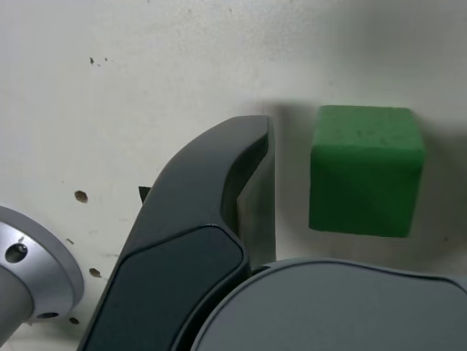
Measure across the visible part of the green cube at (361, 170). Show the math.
Real size ≈ 3.6 cm
Edge pixels: (310, 167), (422, 174)
Apparent size = √((422 - 310)² + (174 - 167)²) = 112 px
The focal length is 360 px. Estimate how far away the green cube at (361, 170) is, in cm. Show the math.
Depth = focal length × real size / apparent size = 360 × 3.6 / 112 = 11.6 cm
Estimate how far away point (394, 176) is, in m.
0.116
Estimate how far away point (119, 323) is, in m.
0.061
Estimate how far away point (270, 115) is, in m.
0.160
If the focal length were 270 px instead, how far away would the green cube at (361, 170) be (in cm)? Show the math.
Depth = focal length × real size / apparent size = 270 × 3.6 / 112 = 8.7 cm
